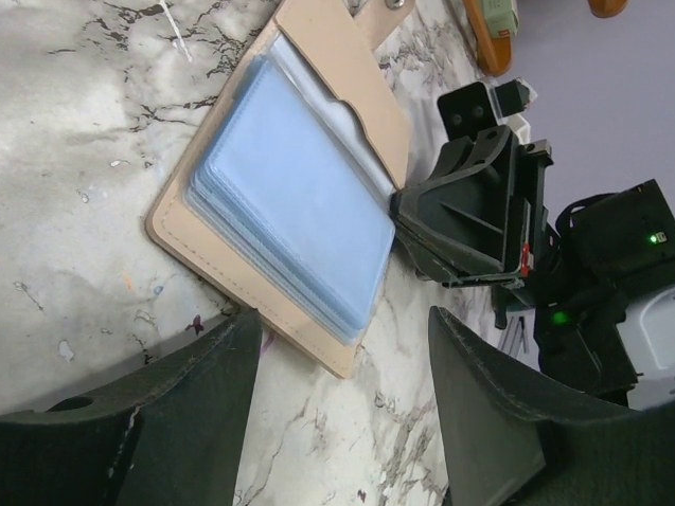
the spot at pixel (591,277) distance from viewpoint: 32.2cm
range to the spot at pixel (345,346): 19.6cm
dist the spot at pixel (289,426) to the spot at pixel (409,349): 13.3cm
depth at the spot at pixel (553,384): 8.2cm
